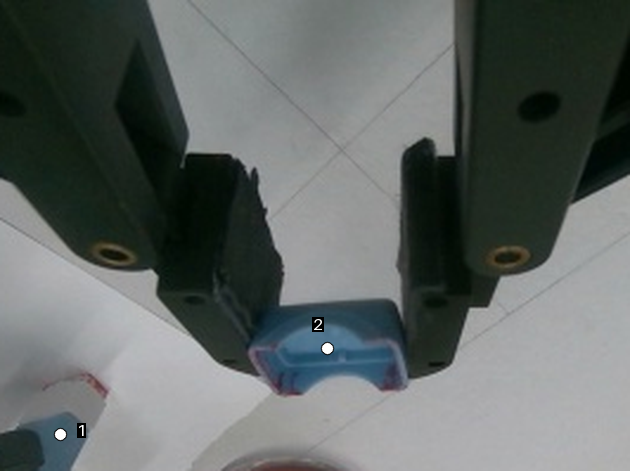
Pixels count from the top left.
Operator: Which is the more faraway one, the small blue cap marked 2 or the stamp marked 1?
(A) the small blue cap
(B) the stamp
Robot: B
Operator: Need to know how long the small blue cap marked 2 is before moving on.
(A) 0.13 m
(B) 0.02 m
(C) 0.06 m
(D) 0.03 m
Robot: D
